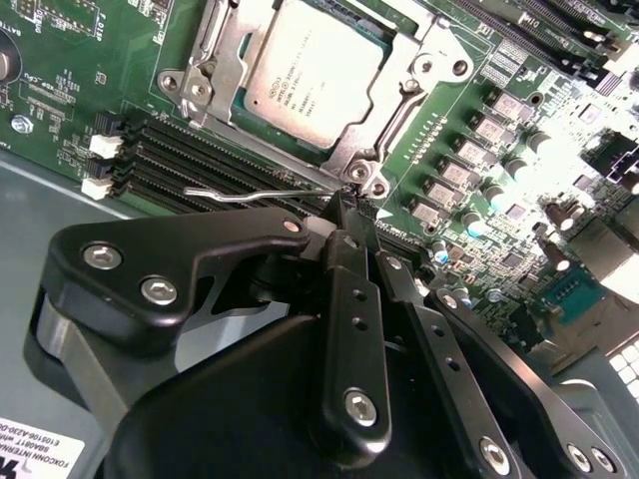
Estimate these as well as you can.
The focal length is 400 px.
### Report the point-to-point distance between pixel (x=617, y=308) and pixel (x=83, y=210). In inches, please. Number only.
9.5

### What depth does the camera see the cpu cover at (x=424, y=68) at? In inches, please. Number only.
5.5

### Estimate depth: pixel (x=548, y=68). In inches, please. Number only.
5.6

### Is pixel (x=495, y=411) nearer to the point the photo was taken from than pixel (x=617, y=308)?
yep

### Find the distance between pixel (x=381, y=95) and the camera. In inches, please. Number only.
5.7

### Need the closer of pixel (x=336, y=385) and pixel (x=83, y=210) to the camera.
pixel (x=336, y=385)

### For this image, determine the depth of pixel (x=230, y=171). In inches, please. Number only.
6.6

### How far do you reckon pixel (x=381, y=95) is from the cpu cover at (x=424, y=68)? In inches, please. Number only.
0.7

